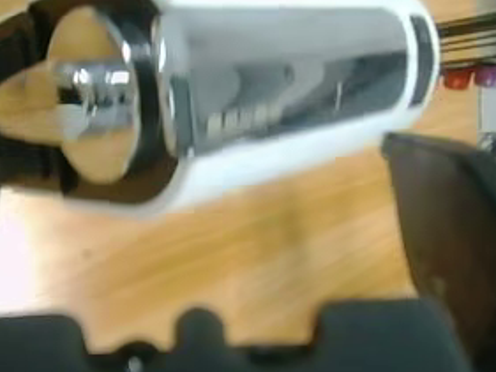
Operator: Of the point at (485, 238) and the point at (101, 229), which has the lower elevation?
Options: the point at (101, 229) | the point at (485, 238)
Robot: the point at (101, 229)
